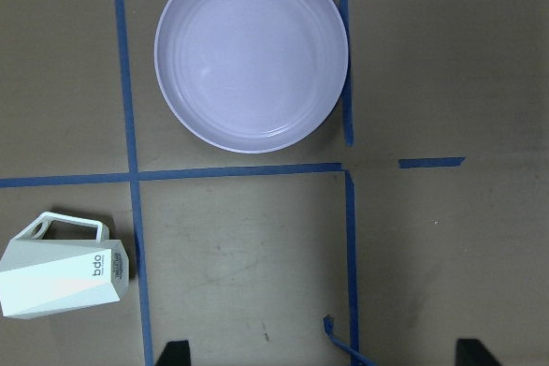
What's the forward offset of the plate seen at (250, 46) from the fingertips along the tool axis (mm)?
323

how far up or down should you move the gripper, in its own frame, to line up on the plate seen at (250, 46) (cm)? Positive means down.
-17.7

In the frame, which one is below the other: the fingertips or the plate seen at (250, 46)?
the fingertips

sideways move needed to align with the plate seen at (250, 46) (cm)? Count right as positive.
-5.7

